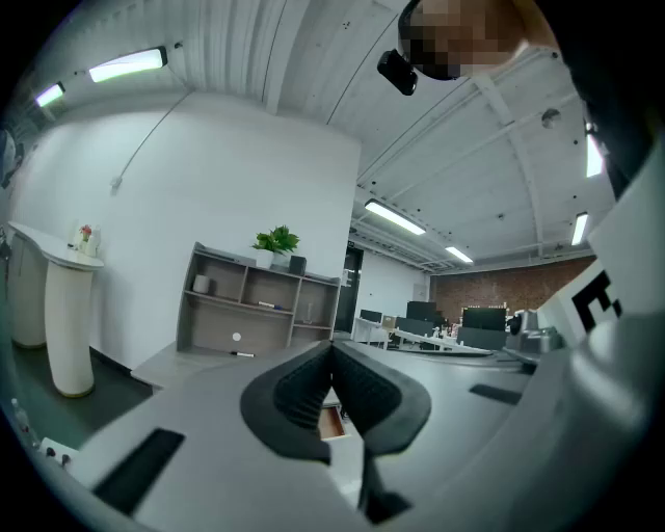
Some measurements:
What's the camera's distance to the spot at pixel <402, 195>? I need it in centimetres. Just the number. 230.6
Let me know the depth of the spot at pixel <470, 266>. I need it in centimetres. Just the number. 410.7
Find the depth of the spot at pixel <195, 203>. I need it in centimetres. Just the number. 79.4
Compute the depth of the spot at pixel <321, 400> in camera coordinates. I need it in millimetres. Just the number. 90
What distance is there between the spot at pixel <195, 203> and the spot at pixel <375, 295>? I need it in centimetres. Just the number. 442.4
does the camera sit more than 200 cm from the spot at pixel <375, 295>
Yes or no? Yes
